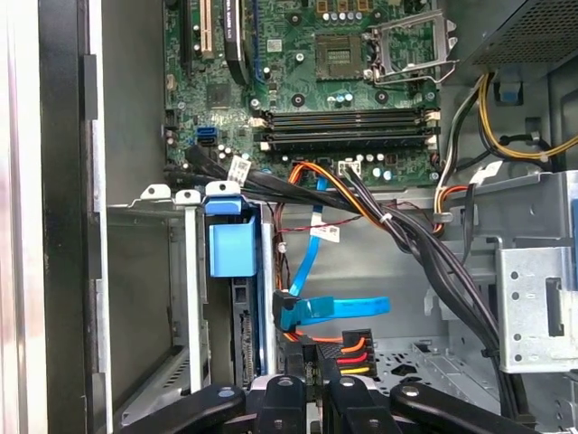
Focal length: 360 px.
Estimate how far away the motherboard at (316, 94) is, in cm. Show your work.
Actual size ≈ 24.2 cm
Edges: (166, 94), (436, 94)
Apparent size = 436 - 166 = 270 px
Distance = focal length × actual size / apparent size = 360 × 24.2 / 270 = 32.3 cm
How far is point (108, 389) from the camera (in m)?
0.168
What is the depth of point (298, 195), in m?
0.260
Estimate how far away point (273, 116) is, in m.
0.312
